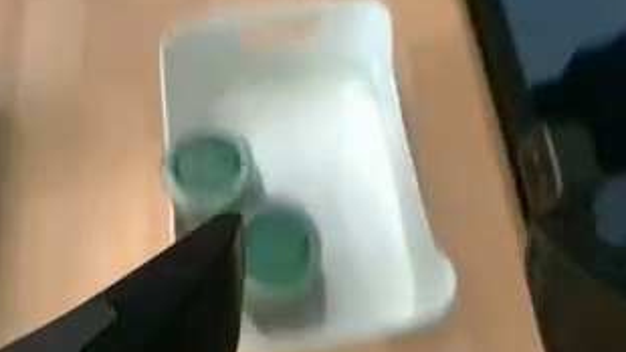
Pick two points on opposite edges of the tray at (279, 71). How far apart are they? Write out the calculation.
Physical size: about 20.2 cm
Opposite edges: (260, 7), (345, 342)
Apparent size = sqrt((345 - 260)^2 + (342 - 7)^2) = 346 px
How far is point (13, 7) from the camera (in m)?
0.498
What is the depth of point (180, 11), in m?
0.493
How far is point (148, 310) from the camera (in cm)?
7.1
